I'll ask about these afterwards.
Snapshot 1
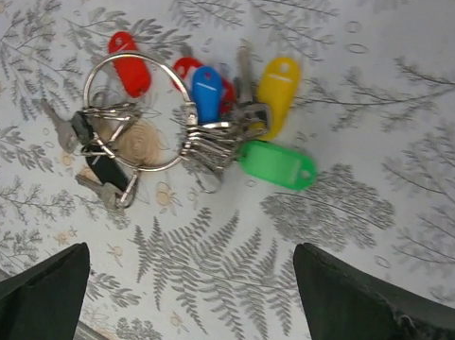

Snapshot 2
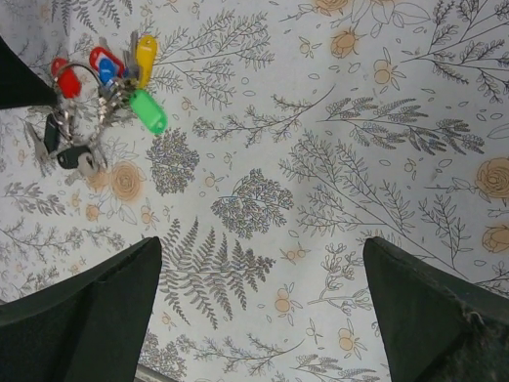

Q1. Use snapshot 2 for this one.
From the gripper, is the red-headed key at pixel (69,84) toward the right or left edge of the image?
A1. left

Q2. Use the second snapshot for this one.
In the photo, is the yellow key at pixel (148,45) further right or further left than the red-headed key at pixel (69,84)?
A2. right

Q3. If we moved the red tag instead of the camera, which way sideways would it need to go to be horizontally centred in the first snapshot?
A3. right

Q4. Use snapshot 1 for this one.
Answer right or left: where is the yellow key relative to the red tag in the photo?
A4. right

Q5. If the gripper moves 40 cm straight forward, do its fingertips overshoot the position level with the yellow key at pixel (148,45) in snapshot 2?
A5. yep

